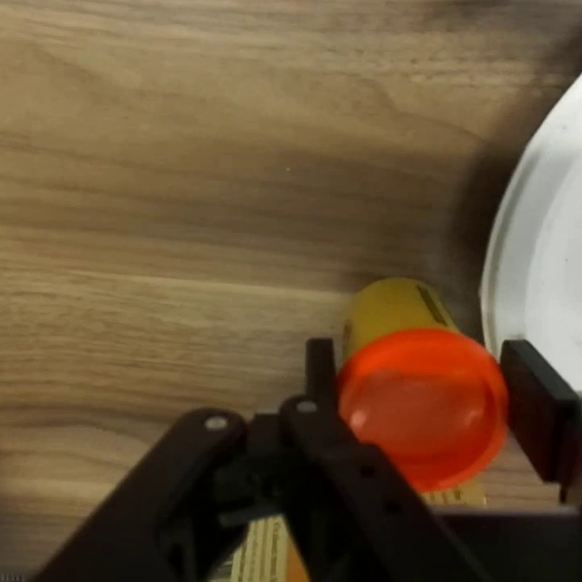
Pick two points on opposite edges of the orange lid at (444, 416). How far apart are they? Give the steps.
Physical span ≈ 4.5 cm
Opposite edges: (370, 342), (489, 461)
Apparent span = √((489 - 370)² + (461 - 342)²) = 168 px
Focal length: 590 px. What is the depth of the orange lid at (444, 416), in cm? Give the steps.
Depth = focal length × physical span / apparent span = 590 × 4.5 / 168 = 15.8 cm
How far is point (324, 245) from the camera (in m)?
0.213
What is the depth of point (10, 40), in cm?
18.4
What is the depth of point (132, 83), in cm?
18.9
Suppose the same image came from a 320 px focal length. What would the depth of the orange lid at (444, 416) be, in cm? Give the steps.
Depth = focal length × physical span / apparent span = 320 × 4.5 / 168 = 8.6 cm
